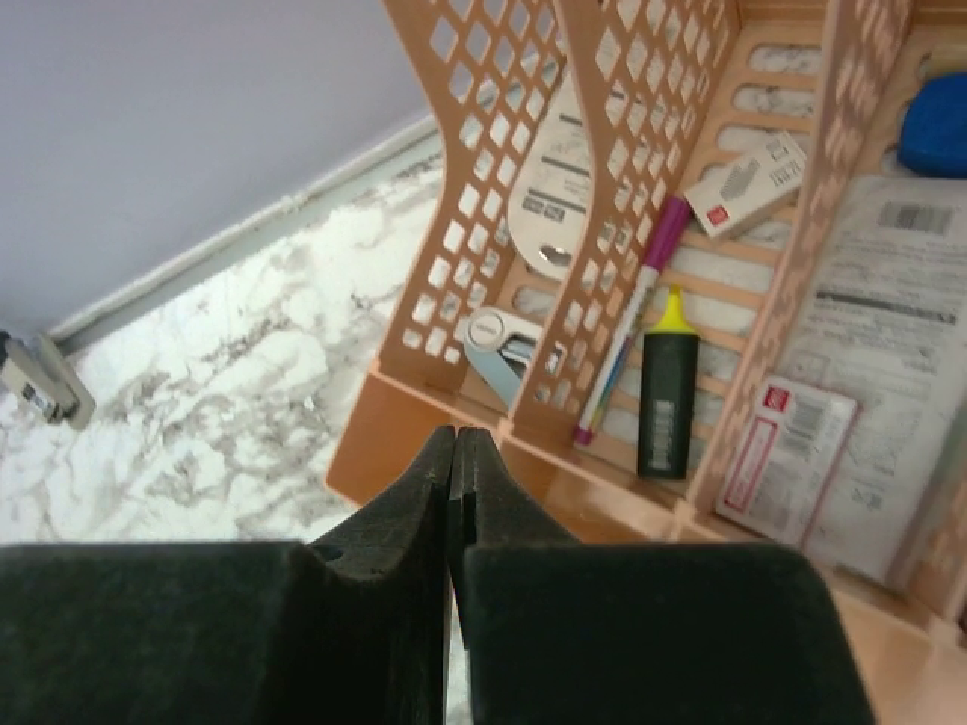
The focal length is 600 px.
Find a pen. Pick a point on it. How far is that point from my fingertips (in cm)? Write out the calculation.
Where the fingertips would meet: pixel (459, 438), depth ≈ 14.9 cm
Pen: pixel (676, 212), depth ≈ 31.3 cm
Forward = object depth - fingertip depth = 31.3 - 14.9 = 16.4 cm
Right of the fingertips ≈ 10.7 cm
Down from the fingertips ≈ -9.9 cm
Total distance = √(forward² + right² + down²) = √(16.4² + 10.7² + (-9.9)²) = 21.9 cm
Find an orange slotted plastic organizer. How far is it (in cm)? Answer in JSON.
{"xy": [491, 59], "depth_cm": 28.8}
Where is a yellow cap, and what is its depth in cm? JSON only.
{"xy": [673, 323], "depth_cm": 30.1}
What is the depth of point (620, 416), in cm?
32.0
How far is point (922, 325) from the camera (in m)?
0.250
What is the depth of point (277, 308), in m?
0.466
